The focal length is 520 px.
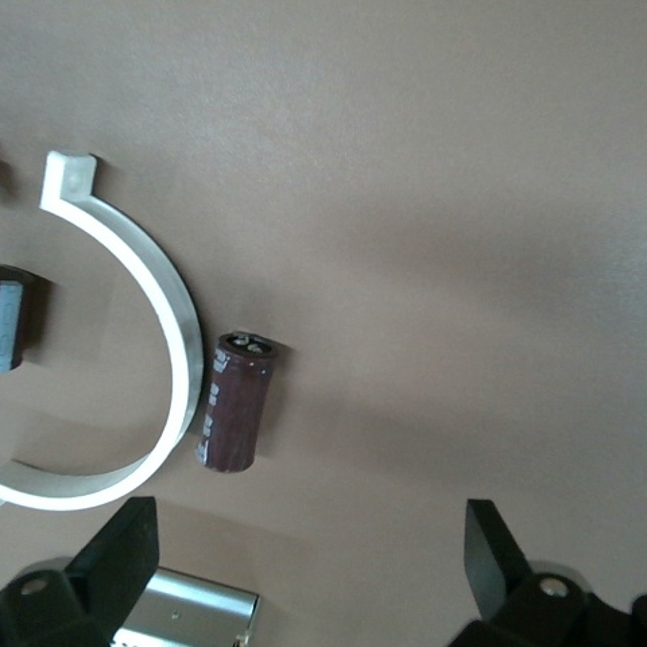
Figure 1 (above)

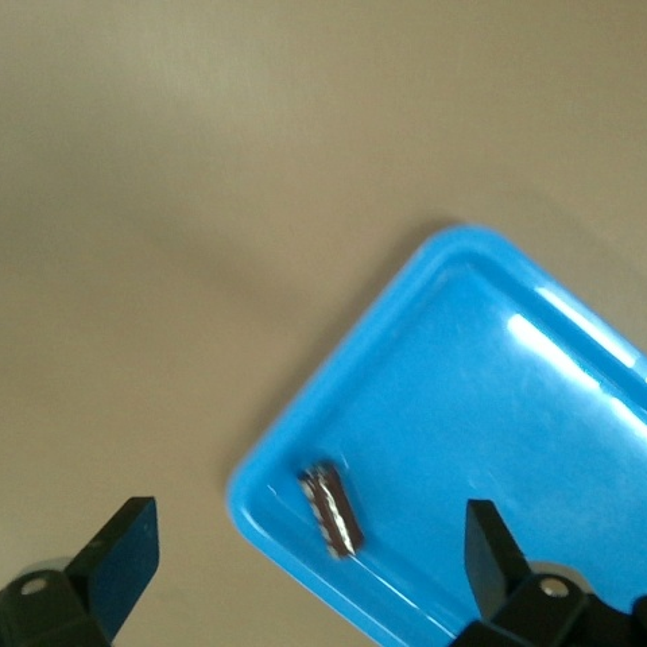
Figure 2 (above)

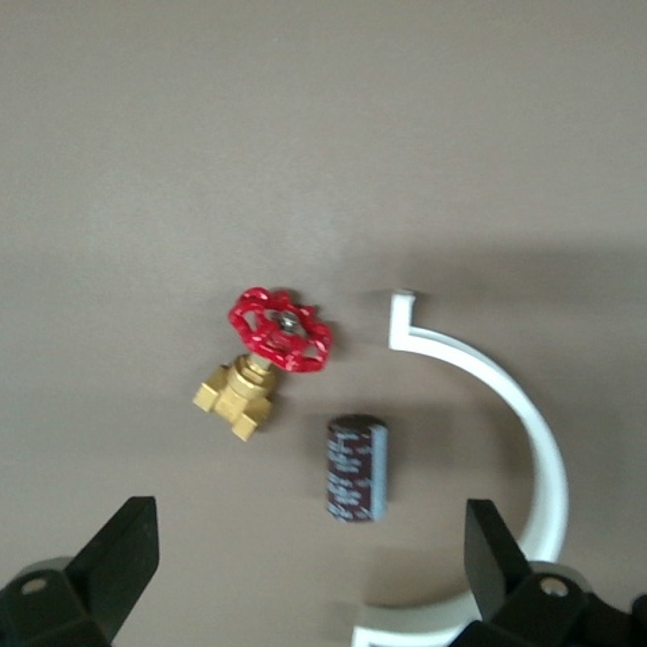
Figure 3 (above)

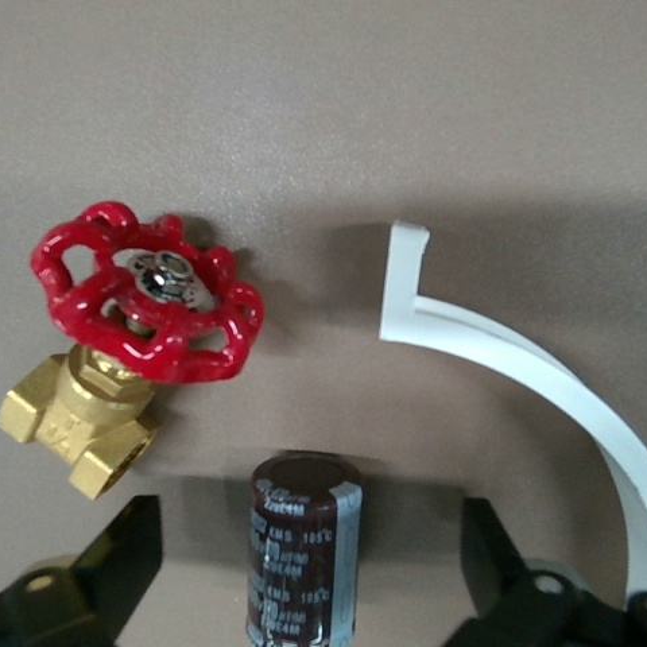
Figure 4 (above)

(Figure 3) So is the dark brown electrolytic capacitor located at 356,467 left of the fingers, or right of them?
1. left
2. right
2.
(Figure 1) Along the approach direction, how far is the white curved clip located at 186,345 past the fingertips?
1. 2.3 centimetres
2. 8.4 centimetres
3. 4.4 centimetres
2.
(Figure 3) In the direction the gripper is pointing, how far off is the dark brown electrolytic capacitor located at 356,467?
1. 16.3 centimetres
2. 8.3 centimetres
2.
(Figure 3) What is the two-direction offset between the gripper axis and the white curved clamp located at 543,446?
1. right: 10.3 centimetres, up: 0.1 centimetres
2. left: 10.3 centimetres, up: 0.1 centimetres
1.
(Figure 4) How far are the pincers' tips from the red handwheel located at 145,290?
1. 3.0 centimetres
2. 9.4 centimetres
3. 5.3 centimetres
2.
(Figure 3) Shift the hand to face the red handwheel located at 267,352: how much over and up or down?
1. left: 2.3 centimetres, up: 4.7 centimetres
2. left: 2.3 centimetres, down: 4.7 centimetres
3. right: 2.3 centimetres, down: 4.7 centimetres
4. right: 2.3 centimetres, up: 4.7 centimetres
1.
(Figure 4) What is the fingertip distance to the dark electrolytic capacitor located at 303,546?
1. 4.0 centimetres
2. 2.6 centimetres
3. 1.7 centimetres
1.
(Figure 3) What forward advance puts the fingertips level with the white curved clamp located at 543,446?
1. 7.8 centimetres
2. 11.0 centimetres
1.
